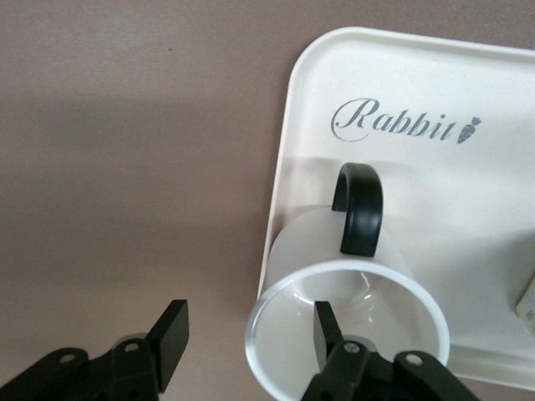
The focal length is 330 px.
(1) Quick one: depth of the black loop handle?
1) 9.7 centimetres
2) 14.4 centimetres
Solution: 2) 14.4 centimetres
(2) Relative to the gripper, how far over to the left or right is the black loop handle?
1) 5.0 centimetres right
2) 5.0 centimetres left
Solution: 1) 5.0 centimetres right
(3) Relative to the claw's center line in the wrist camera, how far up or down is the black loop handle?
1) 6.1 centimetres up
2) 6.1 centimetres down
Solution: 1) 6.1 centimetres up
